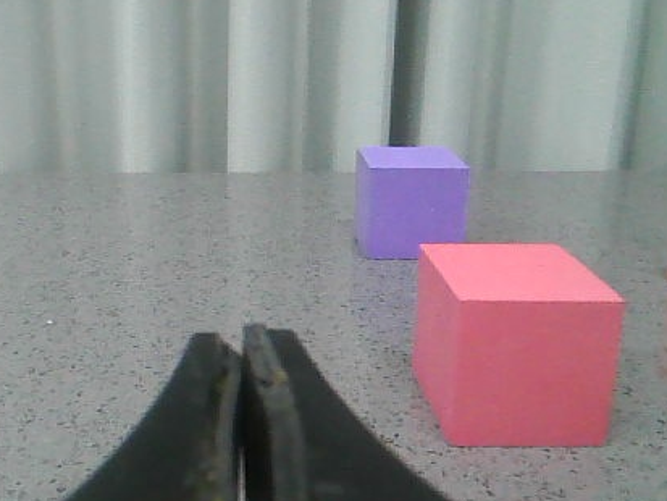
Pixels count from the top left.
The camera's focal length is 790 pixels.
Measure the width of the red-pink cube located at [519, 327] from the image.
3.2 in
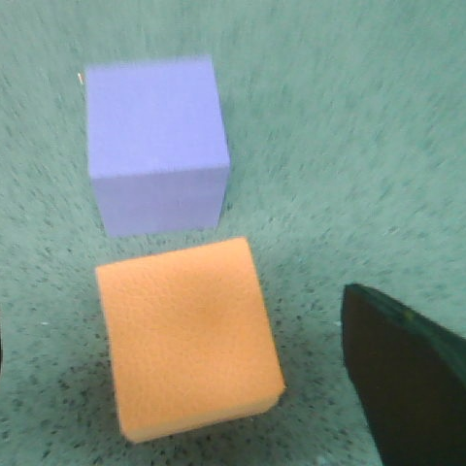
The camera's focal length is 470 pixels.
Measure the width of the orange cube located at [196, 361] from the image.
2.2 in
